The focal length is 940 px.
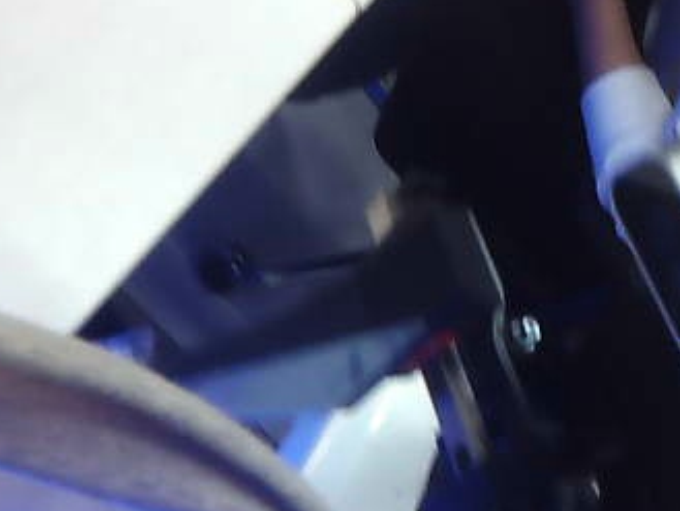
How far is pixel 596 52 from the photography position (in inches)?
31.06

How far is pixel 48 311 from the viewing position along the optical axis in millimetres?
310

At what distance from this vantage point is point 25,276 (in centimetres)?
30.6

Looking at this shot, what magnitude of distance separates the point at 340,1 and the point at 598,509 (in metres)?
0.28

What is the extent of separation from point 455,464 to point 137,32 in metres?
0.20

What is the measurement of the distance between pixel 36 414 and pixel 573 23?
2.592ft

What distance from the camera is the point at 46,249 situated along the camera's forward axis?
312 mm

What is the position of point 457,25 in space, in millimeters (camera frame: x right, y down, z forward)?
(116, -226, 915)

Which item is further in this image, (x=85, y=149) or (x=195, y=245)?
(x=195, y=245)

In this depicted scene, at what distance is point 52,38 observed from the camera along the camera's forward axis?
324 millimetres

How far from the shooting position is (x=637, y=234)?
0.556 ft

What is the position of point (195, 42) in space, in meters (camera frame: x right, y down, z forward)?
(-0.054, -0.080, 0.361)

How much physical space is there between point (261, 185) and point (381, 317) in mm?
1174

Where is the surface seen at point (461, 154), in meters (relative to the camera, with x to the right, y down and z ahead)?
(0.127, -0.106, 0.968)

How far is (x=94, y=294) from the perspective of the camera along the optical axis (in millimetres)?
320

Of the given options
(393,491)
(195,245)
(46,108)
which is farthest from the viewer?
(195,245)

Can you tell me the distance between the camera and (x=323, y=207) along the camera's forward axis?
1443 millimetres

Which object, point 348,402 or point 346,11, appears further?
point 346,11

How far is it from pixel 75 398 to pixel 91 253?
8.71 inches

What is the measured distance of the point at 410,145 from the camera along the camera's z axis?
1017 mm

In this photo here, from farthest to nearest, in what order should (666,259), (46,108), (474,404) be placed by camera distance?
(46,108) > (474,404) > (666,259)

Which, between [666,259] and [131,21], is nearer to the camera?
[666,259]

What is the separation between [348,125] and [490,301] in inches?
51.43
